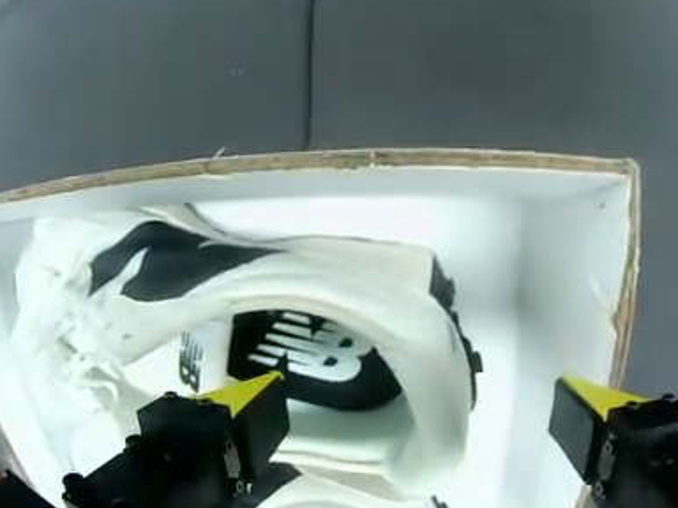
- Of point (553, 503) and point (523, 228), which has the smaller depth?
- Point (553, 503) is closer to the camera.
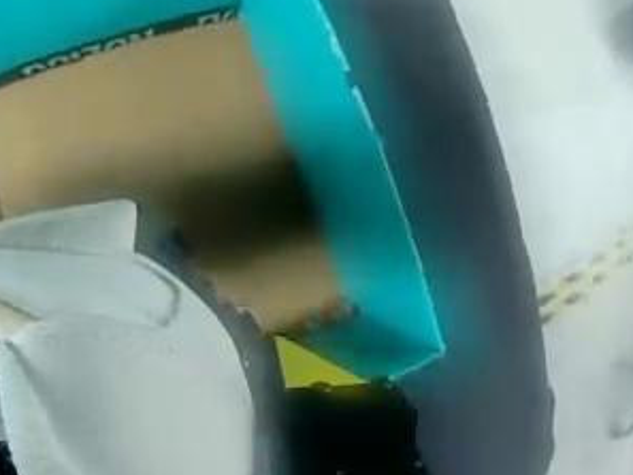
- Of point (576, 339) and point (365, 9), which has the smaller depth?
- Point (365, 9) is closer to the camera.
